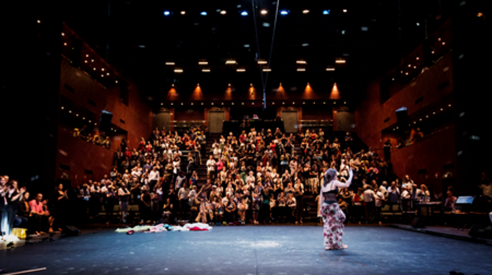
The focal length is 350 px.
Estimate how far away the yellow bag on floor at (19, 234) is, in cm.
860.2
